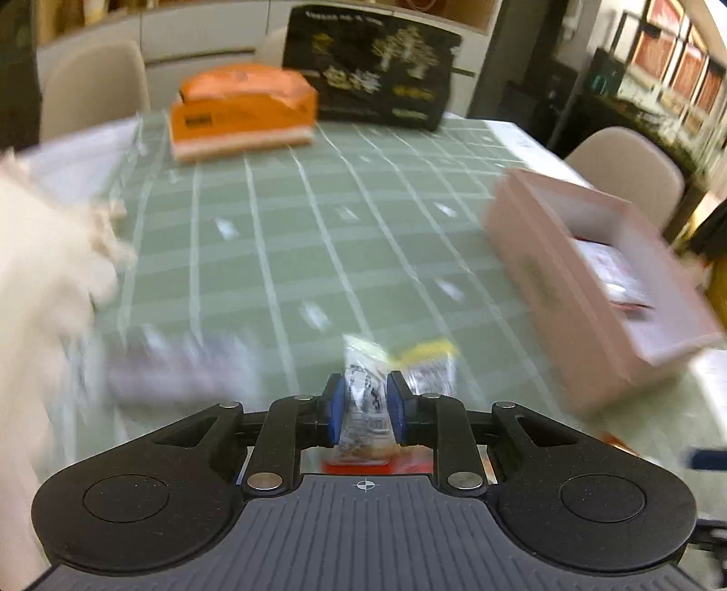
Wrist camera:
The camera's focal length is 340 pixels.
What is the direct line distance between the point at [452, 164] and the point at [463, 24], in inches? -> 41.8
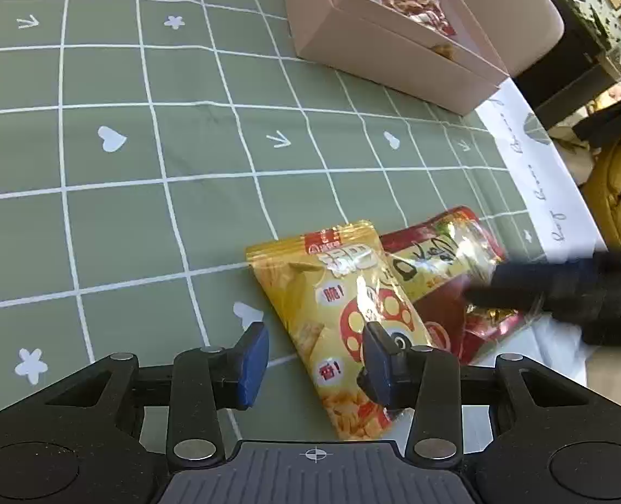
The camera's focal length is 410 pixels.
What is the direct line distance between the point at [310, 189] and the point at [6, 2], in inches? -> 8.9
